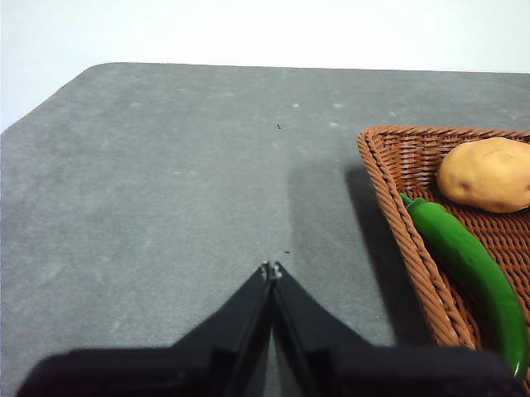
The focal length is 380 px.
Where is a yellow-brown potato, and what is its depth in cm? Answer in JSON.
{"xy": [487, 174], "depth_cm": 30.5}
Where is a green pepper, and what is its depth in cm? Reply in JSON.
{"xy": [471, 265], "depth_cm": 24.6}
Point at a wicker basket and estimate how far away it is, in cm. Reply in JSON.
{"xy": [397, 208], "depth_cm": 25.8}
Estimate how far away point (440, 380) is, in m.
0.05
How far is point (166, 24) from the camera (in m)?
0.67
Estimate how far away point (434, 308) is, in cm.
19.4
